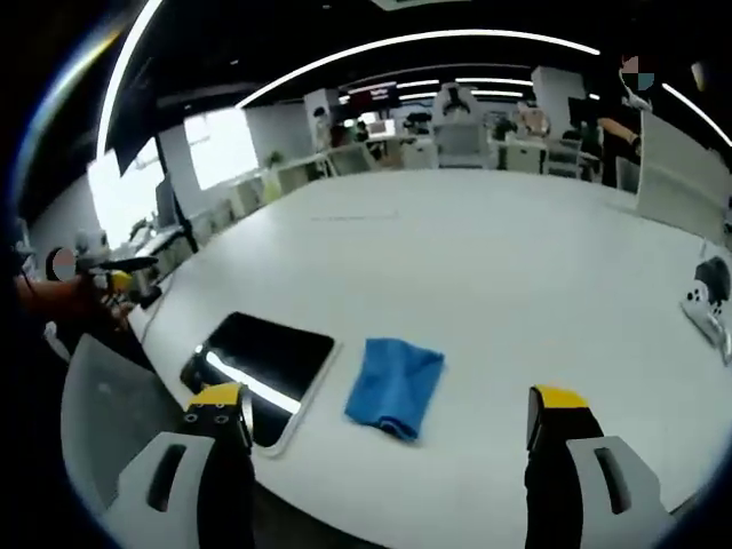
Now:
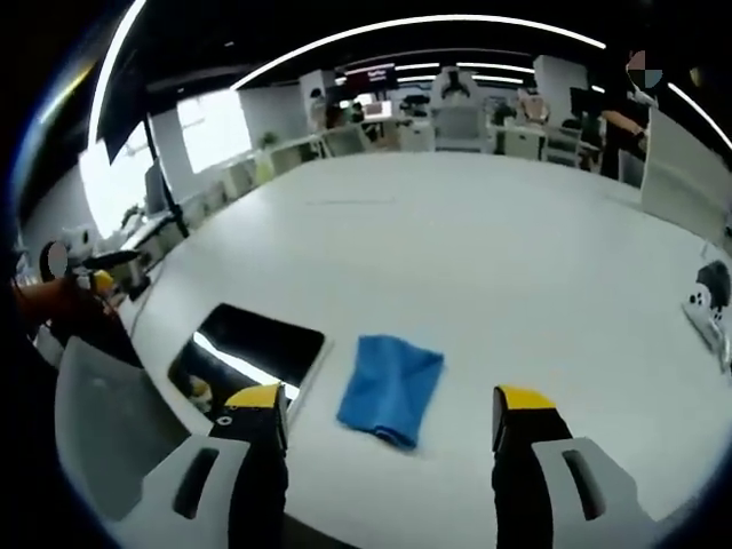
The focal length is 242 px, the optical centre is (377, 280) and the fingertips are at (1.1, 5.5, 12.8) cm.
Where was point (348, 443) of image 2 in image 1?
[354, 436]
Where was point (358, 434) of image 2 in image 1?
[365, 428]
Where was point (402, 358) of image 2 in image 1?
[405, 358]
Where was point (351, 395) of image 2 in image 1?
[358, 391]
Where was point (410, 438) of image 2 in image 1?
[411, 428]
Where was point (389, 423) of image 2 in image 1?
[392, 414]
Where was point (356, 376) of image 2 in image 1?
[362, 375]
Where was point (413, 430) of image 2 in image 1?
[415, 422]
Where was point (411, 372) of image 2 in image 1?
[414, 370]
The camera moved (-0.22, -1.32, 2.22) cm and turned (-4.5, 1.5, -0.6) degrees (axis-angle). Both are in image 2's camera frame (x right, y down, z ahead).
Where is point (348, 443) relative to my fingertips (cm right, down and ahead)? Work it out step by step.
In image 1: (354, 436)
Lens distortion: too large to triangulate
Estimated depth ≈ 17.0 cm
Right of the camera ≈ -2.5 cm
Down from the camera ≈ 13.8 cm
From the fingertips = (right, down, depth) - fingertips = (-2.5, 13.8, 17.0) - (1.1, 5.5, 12.8) = (-3.6, 8.3, 4.2) cm
Between the fingers? no
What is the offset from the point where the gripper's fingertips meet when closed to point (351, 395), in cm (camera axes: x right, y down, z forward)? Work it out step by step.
In image 1: (358, 391)
Lens distortion: small
Corrected for the turn = (358, 391) rotated by (4.5, -1.5, 0.6) degrees = (351, 369)
Disparity in y = 369 - 395 = -26 px
Pixels from centre = 369 - 280 = 89 px
Depth = (focal length · move down - pixels from centre · move ahead) / disparity = (242 · (-1.32) - 89 · 2.22) / (-26) = (-319.44 - 197.58) / (-26) = -517.02 / (-26) = 19.9 cm
Right of the camera ≈ -2.4 cm
Down from the camera ≈ 10.3 cm
From the fingertips = (right, down, depth) - fingertips = (-2.4, 10.3, 19.9) - (1.1, 5.5, 12.8) = (-3.5, 4.8, 7.1) cm
Between the fingers? no
